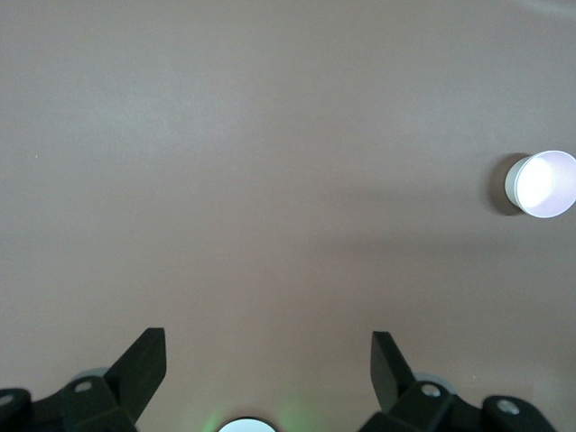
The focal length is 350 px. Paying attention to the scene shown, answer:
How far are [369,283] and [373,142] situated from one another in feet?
0.886

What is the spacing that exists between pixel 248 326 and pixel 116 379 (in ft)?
1.967

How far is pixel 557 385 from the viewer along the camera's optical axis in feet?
2.418

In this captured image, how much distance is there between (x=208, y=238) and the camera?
0.658 metres

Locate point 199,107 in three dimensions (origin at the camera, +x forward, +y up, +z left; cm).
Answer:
(61.5, 19.0, 15.4)

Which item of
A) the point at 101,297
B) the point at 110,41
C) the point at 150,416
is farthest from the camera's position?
the point at 150,416

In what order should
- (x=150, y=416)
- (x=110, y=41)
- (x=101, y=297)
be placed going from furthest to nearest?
(x=150, y=416)
(x=101, y=297)
(x=110, y=41)

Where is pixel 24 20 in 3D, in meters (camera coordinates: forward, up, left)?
(0.580, 0.322, 0.433)

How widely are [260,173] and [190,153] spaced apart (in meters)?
0.130

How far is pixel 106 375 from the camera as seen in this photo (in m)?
0.115

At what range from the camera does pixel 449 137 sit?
0.638 metres

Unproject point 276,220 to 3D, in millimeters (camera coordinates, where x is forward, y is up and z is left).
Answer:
(655, -9, 21)

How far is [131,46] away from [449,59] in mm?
550

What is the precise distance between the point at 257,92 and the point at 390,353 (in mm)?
561

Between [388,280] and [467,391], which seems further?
[467,391]

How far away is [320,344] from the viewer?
703 millimetres

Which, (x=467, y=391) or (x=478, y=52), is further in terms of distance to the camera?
(x=467, y=391)

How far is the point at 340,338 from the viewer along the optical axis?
0.702 m

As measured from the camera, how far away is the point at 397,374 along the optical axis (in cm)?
11.5

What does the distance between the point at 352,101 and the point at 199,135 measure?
0.279 meters

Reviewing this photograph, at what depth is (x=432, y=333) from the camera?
70.5 centimetres

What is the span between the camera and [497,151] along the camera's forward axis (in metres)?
0.645
